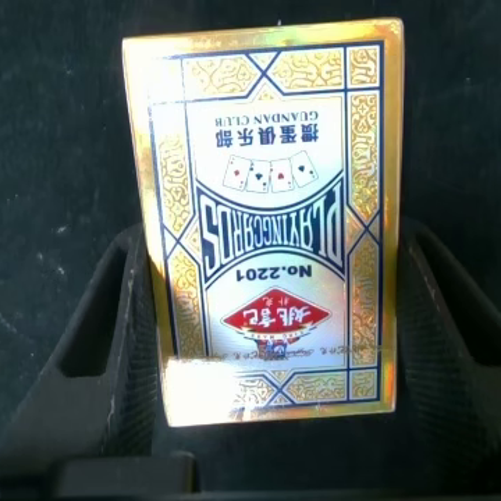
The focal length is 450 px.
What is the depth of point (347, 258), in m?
0.11
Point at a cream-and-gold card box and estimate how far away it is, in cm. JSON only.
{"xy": [266, 103], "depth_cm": 9.8}
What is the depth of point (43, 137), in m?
0.11
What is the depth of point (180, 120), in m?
0.10
